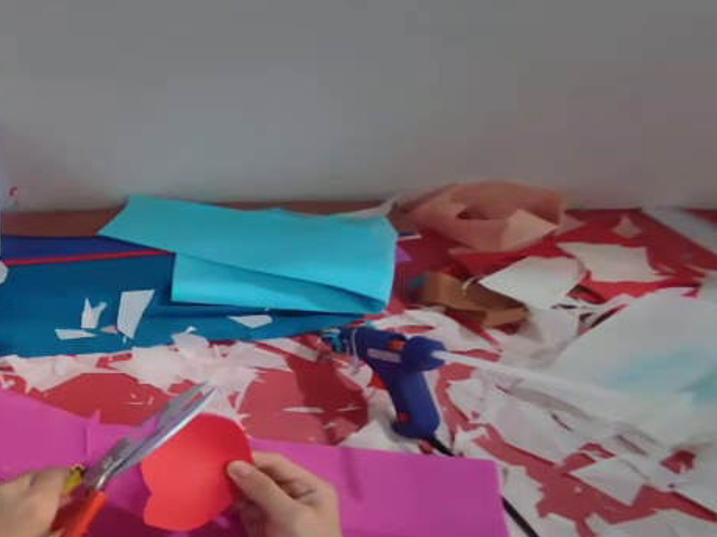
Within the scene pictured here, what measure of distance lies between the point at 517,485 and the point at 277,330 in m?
0.235

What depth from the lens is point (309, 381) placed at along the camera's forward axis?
0.458 m

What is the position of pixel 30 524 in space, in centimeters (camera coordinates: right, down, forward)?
(-13.9, 16.2, 18.3)

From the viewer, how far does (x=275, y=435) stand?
1.292 ft

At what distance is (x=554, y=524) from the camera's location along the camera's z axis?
42.2 cm

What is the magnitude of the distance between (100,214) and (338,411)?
357 mm

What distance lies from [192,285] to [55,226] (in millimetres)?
177

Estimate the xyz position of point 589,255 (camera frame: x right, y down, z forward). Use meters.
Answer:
(0.205, -0.003, 0.708)

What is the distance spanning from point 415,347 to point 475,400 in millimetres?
128

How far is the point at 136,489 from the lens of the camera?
25.6cm

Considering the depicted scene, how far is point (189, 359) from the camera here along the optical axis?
420mm

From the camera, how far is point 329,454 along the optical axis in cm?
39.5

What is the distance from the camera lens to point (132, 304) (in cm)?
44.7

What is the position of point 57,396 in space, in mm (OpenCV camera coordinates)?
(-219, 125, 351)

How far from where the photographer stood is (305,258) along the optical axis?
53.7 centimetres

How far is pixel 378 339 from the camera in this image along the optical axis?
16.87 inches
